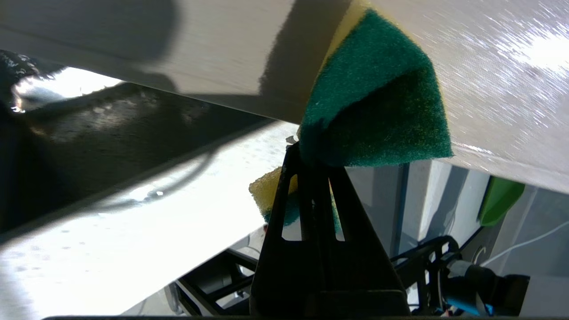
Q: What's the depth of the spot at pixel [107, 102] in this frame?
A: Roughly 33.9 centimeters.
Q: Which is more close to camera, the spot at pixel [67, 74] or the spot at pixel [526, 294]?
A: That would be the spot at pixel [67, 74].
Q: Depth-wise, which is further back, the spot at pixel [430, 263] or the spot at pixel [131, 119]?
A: Looks like the spot at pixel [430, 263].
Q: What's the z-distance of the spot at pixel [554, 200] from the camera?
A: 82.8 centimeters or so.
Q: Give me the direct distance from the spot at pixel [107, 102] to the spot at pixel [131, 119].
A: About 6.0 centimeters.
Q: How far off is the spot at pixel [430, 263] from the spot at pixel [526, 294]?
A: That's roughly 14.1 centimeters.
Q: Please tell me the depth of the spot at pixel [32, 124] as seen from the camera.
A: 30.5 centimeters, roughly.
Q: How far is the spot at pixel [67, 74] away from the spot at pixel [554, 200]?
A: Around 116.2 centimeters, point to point.
